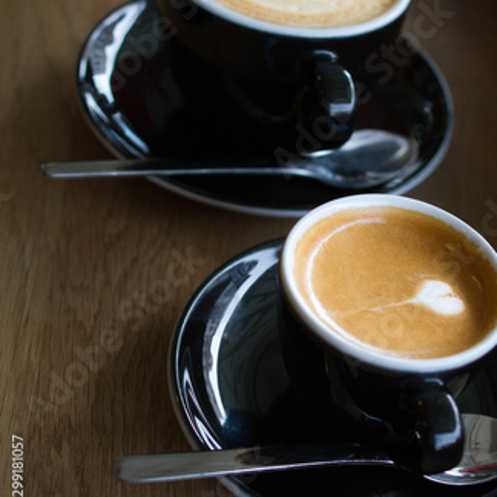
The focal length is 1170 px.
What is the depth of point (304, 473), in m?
0.340
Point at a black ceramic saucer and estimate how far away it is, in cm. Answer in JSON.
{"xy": [365, 496], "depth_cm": 33.9}
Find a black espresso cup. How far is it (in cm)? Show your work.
Location: (390, 321)
Edges: (368, 195), (414, 468)
Span in the image = √((414 − 368)² + (468 − 195)²) = 277 px
Real span ≈ 8.2 cm
Depth = focal length × real span ÷ span in the image = 1170 × 8.2 ÷ 277 = 34.6 cm
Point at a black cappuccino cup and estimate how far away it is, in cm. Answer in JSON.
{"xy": [279, 17], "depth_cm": 43.9}
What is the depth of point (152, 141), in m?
0.442
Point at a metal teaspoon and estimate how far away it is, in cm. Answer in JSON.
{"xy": [470, 470], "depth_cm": 34.5}
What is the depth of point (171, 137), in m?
0.447
